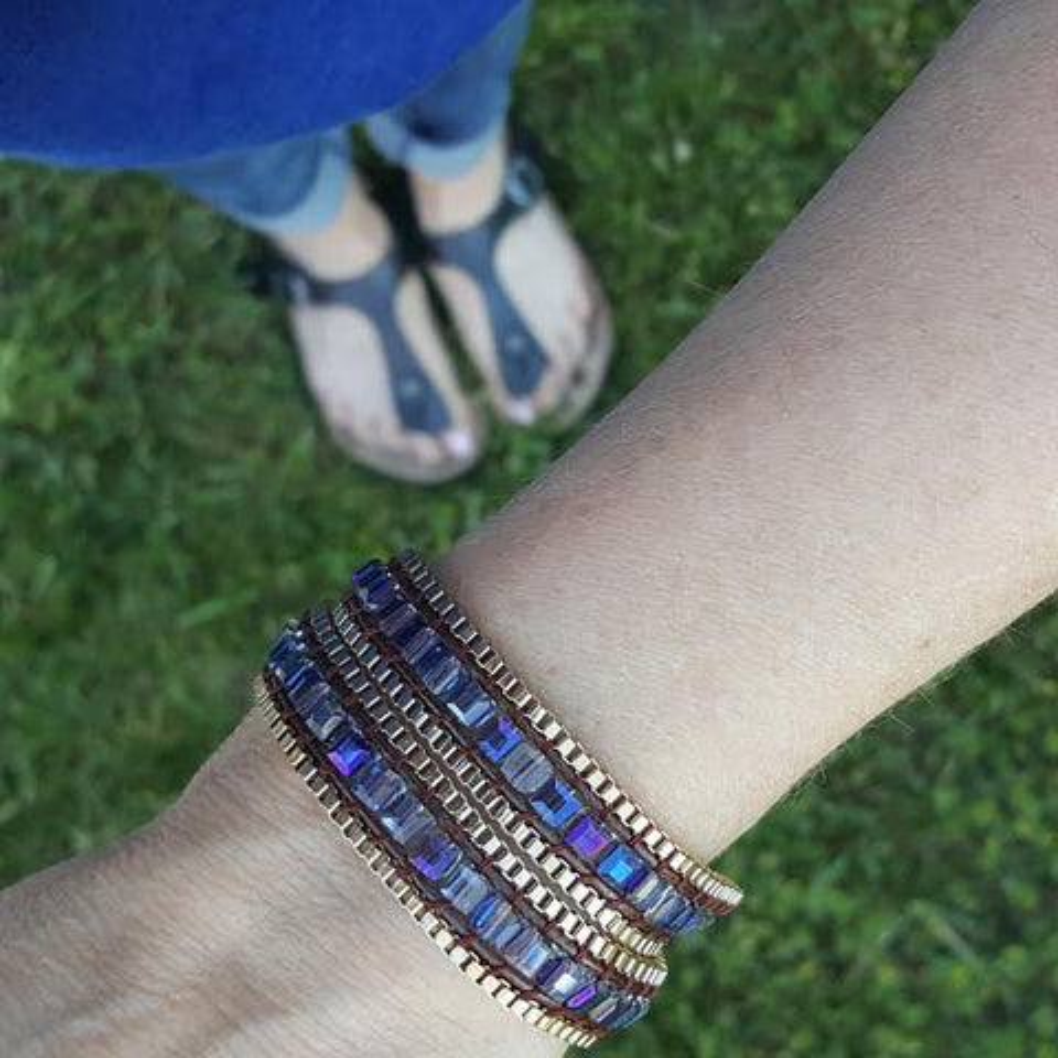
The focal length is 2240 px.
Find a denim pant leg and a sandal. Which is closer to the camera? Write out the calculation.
Denim pant leg: pixel (272, 181), depth ≈ 135.2 cm
Sandal: pixel (508, 314), depth ≈ 166.8 cm
Depths: 135.2 < 166.8
Closer: denim pant leg
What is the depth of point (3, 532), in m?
1.685
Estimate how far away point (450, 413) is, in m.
1.676
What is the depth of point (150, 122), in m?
1.105
